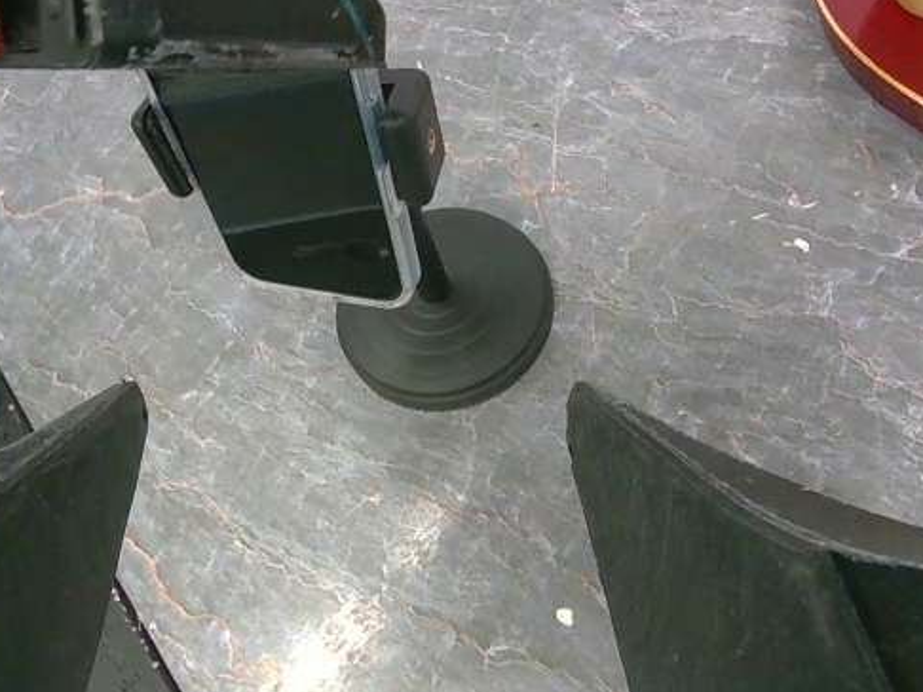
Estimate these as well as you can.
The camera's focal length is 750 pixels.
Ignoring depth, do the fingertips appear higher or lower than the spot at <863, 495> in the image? higher
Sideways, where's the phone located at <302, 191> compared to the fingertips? left: 1.8 cm
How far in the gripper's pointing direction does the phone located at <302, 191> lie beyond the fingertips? 10.5 cm
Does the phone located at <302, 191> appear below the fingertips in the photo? no
